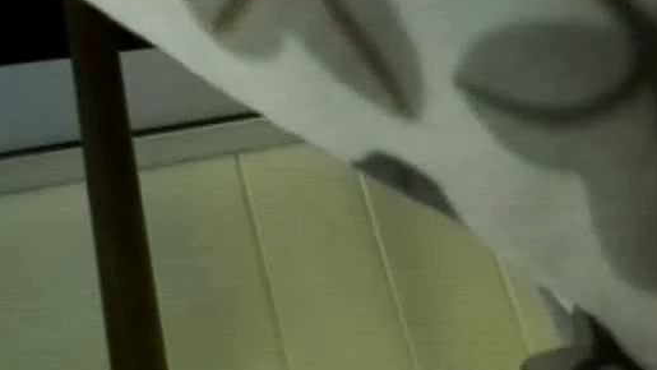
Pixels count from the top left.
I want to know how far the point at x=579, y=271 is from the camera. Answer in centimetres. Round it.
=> 12 cm
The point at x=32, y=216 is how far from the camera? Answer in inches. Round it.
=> 25 in
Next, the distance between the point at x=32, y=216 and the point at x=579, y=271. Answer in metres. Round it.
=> 0.55 m
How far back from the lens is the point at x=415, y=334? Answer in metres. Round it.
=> 0.62 m
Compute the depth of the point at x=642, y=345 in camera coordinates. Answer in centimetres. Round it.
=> 12 cm
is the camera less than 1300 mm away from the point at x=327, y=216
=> yes
